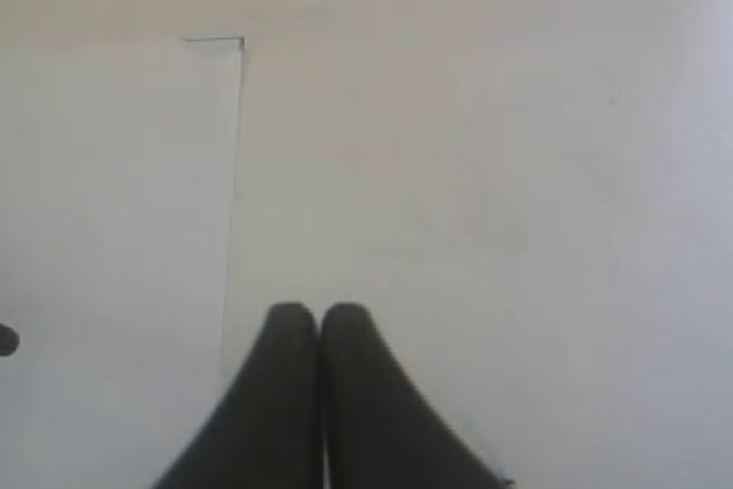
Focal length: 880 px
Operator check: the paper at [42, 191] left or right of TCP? For the paper at [42, 191], it's left.
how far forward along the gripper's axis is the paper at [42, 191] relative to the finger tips It's 10.3 inches.
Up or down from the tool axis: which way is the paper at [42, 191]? You'd move down.
